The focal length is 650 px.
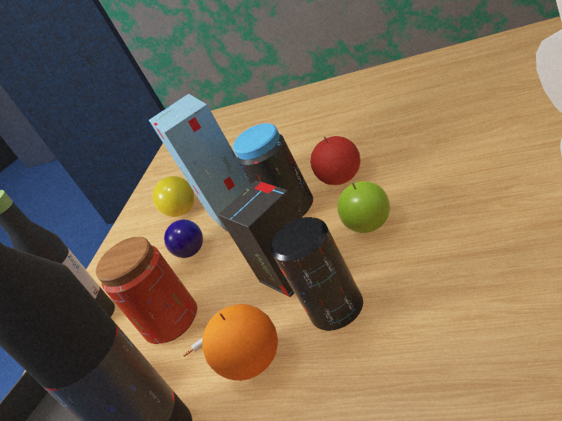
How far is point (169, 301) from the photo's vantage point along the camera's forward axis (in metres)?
0.806

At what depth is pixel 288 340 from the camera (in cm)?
75.0

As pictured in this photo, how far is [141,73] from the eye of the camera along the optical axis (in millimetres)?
2177

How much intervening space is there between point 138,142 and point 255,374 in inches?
70.01

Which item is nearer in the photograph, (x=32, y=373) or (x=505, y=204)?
(x=32, y=373)

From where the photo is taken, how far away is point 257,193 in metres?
0.784

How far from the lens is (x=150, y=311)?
798mm

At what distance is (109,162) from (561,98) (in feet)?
6.579

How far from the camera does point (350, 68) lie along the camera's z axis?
1202 millimetres

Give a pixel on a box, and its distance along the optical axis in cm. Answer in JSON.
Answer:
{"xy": [259, 229], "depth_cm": 74.8}

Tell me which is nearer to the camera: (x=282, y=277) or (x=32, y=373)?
(x=32, y=373)

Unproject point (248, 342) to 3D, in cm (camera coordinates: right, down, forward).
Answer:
(-3.4, 13.9, 68.5)

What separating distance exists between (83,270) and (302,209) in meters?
0.315

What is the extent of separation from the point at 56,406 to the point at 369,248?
1.456ft

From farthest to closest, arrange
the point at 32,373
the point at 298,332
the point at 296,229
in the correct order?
the point at 298,332 → the point at 296,229 → the point at 32,373

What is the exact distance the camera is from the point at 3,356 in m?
2.282

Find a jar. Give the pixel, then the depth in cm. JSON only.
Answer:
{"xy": [146, 290], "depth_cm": 78.3}

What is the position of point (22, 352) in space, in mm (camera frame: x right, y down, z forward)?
(-226, 124, 575)

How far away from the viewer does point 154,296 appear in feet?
2.593

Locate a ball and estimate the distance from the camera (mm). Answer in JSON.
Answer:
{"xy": [173, 196], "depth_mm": 1021}
